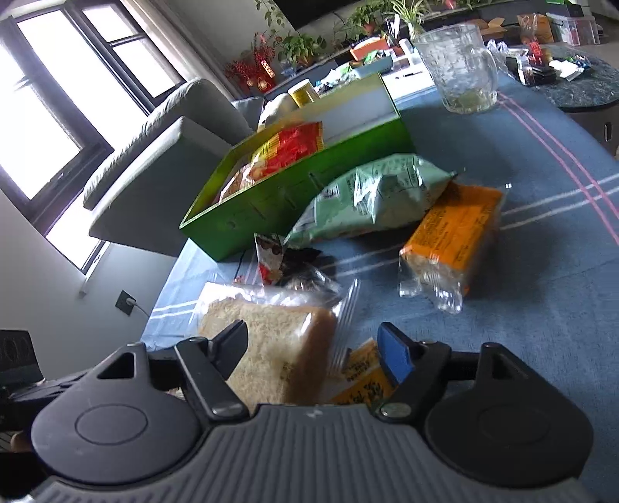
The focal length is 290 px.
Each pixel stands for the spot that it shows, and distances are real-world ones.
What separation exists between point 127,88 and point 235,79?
97.2cm

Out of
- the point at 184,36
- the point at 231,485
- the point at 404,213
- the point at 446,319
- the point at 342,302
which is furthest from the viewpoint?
the point at 184,36

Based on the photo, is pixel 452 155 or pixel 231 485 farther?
pixel 452 155

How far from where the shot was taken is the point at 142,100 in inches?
59.15

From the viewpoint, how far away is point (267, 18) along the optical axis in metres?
1.765

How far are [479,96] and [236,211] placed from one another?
302 millimetres

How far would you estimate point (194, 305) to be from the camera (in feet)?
1.056

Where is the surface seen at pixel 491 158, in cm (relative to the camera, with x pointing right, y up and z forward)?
(16.0, 8.9, 21.0)

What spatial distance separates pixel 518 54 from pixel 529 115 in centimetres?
85.3

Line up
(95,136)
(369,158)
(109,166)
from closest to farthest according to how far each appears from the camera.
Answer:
1. (369,158)
2. (109,166)
3. (95,136)

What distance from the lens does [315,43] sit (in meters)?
1.846

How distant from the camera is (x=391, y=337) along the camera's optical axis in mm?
102

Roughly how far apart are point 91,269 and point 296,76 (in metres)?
2.027

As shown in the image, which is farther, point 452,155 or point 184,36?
point 184,36

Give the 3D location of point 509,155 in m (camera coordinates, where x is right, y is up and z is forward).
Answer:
(0.174, 0.090, 0.199)

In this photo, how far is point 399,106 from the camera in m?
0.373

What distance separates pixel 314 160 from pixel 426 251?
132 mm

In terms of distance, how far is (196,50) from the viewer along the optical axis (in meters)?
1.813

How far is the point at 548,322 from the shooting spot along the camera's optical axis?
11.3 centimetres

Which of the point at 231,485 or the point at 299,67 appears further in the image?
the point at 299,67

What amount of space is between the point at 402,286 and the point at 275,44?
2514 mm

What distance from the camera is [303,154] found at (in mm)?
357

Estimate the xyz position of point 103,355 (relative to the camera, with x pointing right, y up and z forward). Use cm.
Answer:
(-82.0, -38.5, 85.7)
